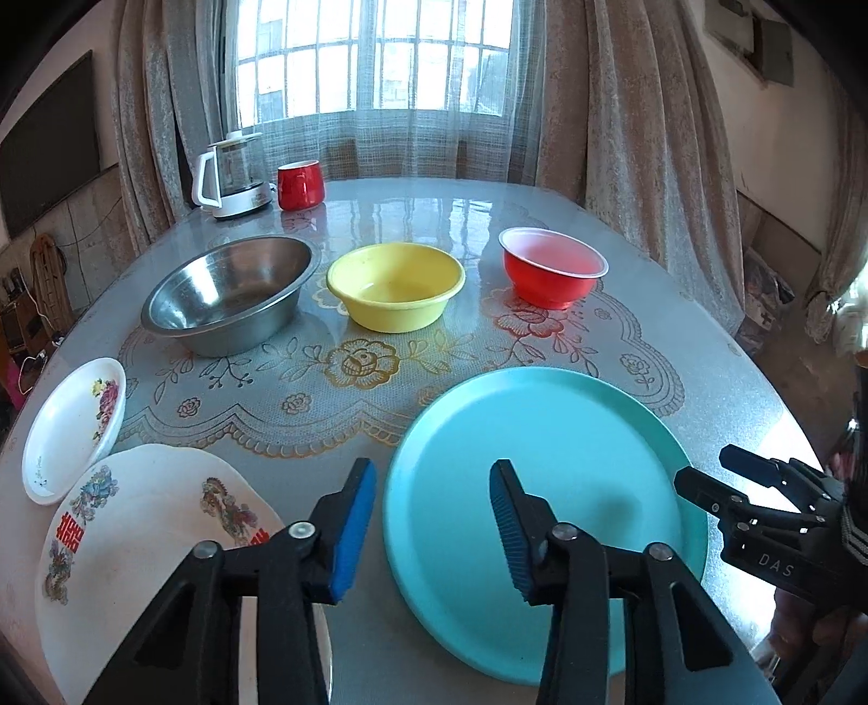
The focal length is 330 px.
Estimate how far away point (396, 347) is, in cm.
26.3
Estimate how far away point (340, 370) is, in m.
0.242
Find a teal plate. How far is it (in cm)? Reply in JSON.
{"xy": [548, 488], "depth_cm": 17.9}
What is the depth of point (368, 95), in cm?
75.8
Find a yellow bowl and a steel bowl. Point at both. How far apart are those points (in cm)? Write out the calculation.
Yellow bowl: pixel (396, 288), depth ≈ 31.8 cm
Steel bowl: pixel (234, 293), depth ≈ 29.9 cm
Offset across the image ≈ 17.4 cm
Depth offset = 31.8 − 29.9 = 1.9 cm
Total distance = √(offset across the image² + depth offset²) = √(17.4² + 1.9²) = 17.5 cm
